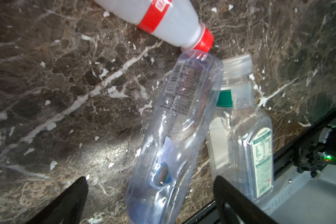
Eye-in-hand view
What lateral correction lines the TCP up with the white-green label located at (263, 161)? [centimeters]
Right 12.3 centimeters.

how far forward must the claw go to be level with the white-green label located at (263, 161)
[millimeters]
38 millimeters.

